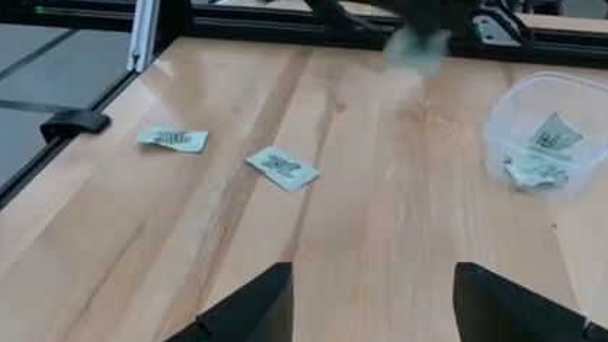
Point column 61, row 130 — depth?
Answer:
45.7 cm.
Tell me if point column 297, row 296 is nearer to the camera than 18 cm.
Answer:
No.
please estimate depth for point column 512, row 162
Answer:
38.2 cm.
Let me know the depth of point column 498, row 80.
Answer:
53.6 cm.
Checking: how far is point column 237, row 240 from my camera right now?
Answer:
33.8 cm.
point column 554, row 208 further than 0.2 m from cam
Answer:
Yes.
